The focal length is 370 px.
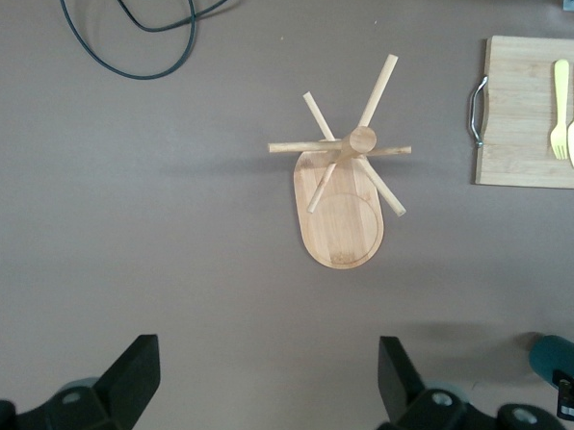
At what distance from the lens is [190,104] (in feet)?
2.035

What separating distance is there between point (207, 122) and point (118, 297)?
0.337 meters

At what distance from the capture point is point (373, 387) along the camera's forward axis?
658 mm

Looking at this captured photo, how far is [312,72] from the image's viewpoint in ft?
2.022

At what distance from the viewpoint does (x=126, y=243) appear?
0.638 metres

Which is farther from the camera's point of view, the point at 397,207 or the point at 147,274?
the point at 147,274

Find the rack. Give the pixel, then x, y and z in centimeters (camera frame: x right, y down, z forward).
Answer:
[346, 188], at (9.8, -4.5, 61.9)

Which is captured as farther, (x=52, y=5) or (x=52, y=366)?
(x=52, y=366)

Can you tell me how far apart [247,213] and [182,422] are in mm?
396

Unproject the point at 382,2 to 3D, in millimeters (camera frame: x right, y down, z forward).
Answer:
(157, -349, 607)

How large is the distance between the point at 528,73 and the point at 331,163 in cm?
38.1

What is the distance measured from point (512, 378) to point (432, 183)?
382mm

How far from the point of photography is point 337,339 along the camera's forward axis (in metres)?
0.651

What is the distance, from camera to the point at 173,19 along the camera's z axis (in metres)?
0.610

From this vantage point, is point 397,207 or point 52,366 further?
point 52,366

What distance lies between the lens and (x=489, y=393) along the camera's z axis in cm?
65.9

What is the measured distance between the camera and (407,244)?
638 mm

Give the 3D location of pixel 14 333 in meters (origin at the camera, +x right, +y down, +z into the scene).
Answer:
(-0.474, 0.206, 0.650)
